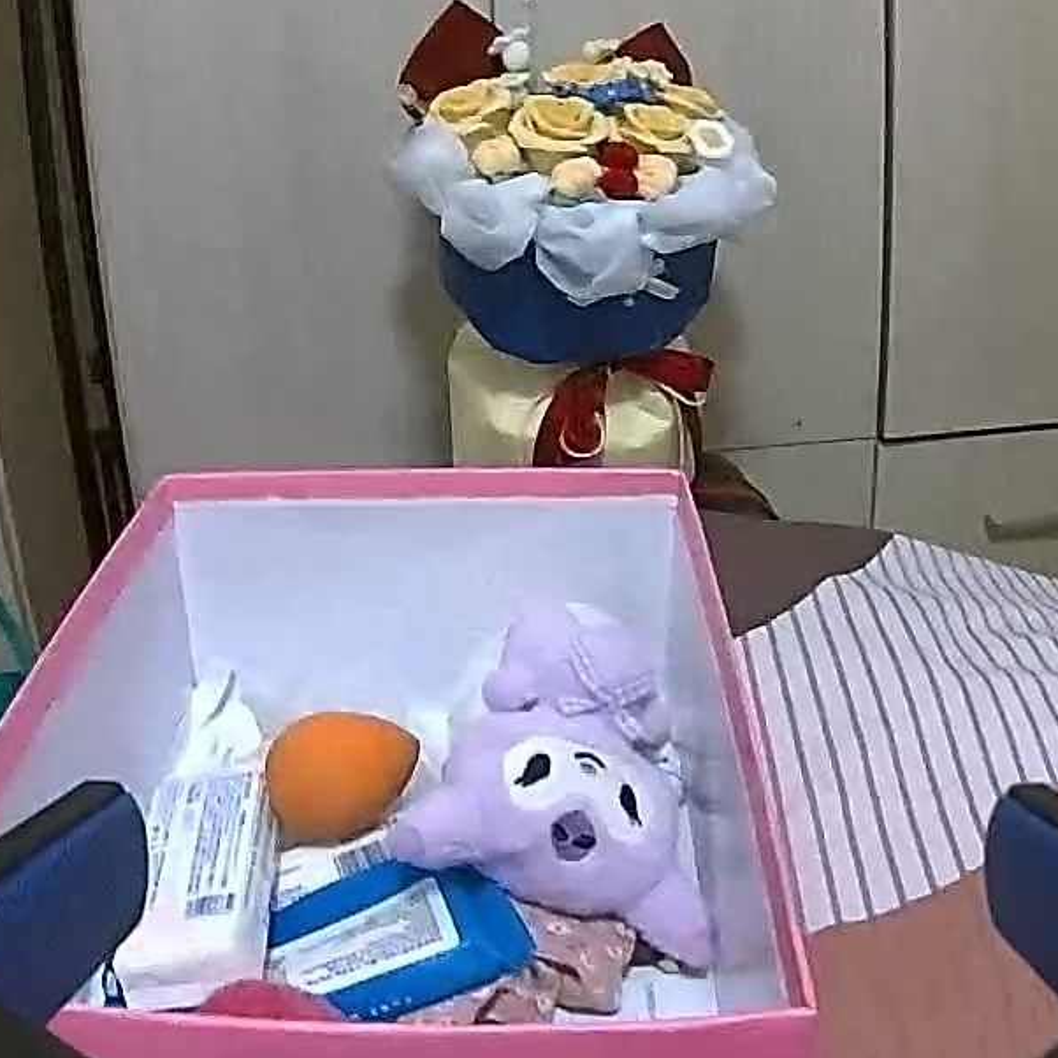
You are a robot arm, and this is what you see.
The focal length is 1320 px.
**Question:** If a cursor moved straight across the picture from left to right, would it pass the purple plush before the orange ball?
**Answer:** no

**Question:** Turn this photo 90° to the right: does the purple plush end up above or below the orange ball?
**Answer:** below

